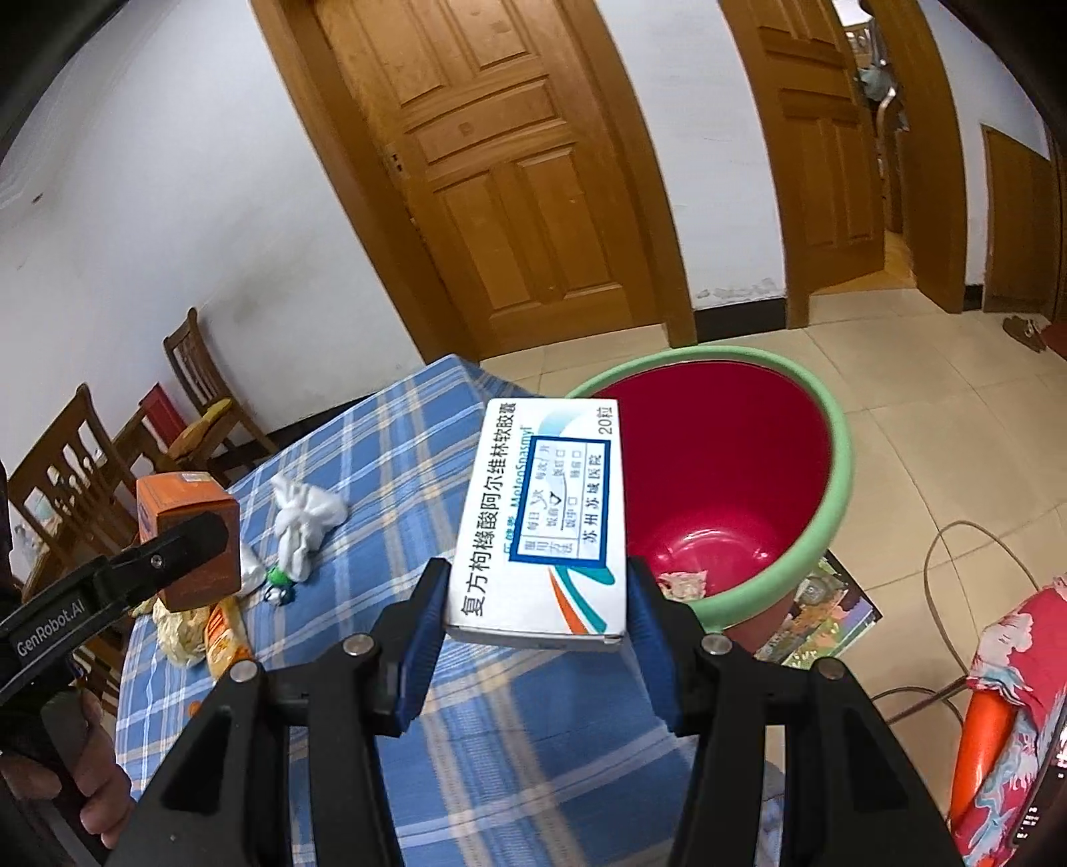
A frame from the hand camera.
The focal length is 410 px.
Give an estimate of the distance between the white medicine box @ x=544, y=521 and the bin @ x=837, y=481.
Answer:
Best guess: 18.3 cm.
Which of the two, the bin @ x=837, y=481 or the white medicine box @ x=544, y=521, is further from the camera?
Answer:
The more distant is the bin.
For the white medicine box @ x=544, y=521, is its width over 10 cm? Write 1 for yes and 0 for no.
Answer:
0
